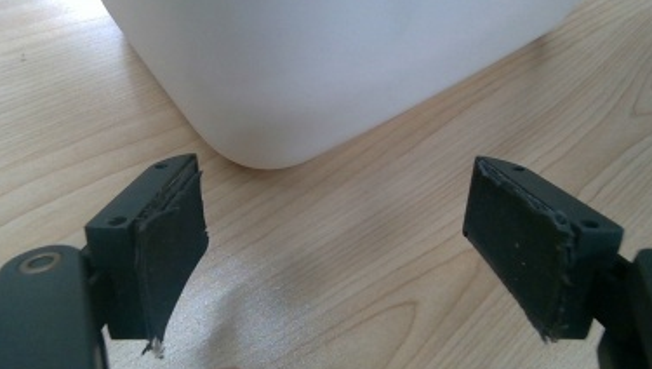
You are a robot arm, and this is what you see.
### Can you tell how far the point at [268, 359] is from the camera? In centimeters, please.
The camera is separated from the point at [268, 359] by 13 cm.

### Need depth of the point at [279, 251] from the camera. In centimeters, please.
The camera is separated from the point at [279, 251] by 15 cm.

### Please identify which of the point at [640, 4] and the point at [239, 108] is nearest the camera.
Depth-wise, of the point at [640, 4] and the point at [239, 108], the nearer is the point at [239, 108].

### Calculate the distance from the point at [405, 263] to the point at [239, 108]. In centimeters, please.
The distance separating the point at [405, 263] and the point at [239, 108] is roughly 9 cm.

